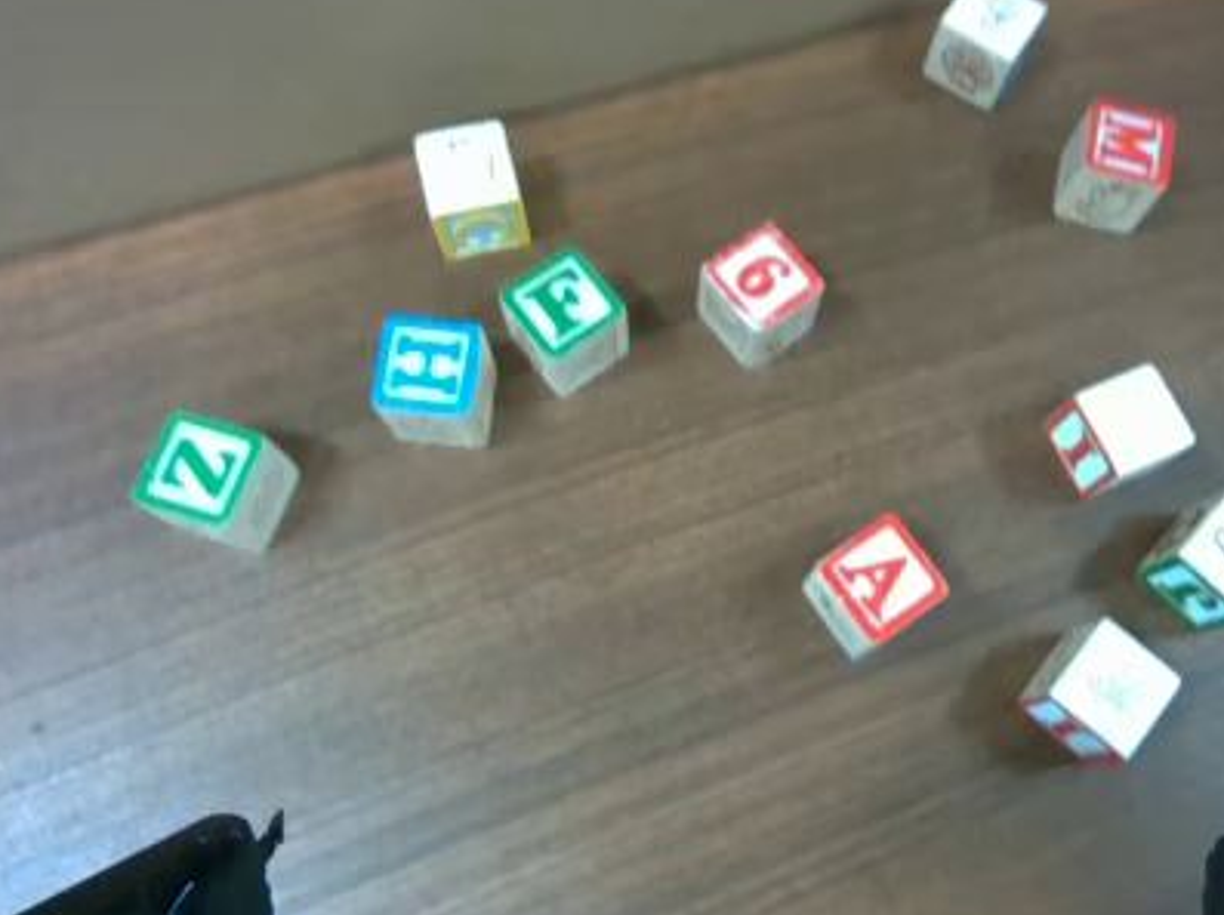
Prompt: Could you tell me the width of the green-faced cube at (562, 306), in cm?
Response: 3.3 cm

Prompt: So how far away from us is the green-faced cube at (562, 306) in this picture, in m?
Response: 0.313 m

